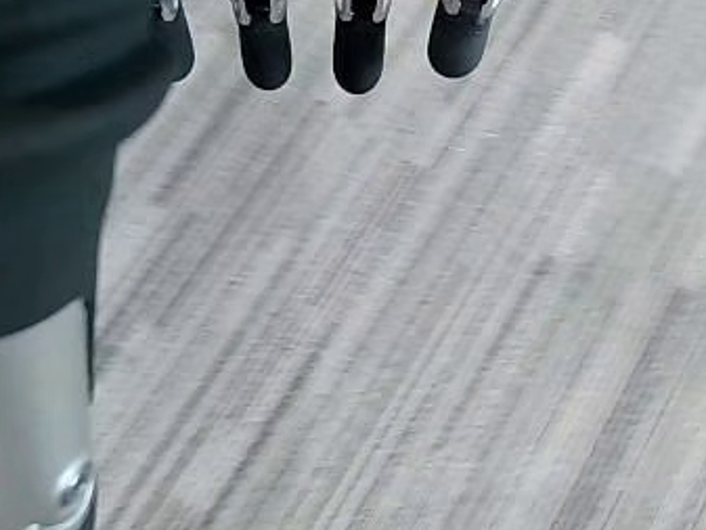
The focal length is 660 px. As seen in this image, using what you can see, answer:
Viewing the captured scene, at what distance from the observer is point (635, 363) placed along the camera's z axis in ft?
2.217

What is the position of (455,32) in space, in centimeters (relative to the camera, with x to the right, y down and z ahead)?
(2.6, -5.9, 16.6)

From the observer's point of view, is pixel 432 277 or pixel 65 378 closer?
pixel 65 378

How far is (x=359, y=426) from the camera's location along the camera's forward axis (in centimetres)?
62.7

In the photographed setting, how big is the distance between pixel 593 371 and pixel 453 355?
0.141 metres

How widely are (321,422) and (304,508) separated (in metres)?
0.077

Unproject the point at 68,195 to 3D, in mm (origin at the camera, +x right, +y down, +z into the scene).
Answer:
(-27, -7, 60)

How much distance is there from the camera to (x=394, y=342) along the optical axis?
2.110ft

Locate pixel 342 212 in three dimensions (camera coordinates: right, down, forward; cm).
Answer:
(-1.2, -5.3, 65.5)

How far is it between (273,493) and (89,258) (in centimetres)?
57.6

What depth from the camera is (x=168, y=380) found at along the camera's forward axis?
610 millimetres

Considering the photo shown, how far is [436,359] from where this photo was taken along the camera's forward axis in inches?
25.44

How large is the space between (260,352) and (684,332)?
1.394ft

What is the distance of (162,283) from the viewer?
0.622 metres

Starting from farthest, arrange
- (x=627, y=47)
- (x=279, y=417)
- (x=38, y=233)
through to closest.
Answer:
(x=627, y=47)
(x=279, y=417)
(x=38, y=233)

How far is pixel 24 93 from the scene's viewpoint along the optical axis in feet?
0.169

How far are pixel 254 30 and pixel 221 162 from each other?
1.614ft

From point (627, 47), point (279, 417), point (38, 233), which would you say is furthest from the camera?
point (627, 47)

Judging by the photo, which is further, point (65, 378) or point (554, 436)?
point (554, 436)

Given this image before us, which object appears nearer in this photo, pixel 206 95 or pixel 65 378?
pixel 65 378

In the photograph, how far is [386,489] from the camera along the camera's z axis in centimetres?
62.2

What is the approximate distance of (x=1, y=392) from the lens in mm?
69
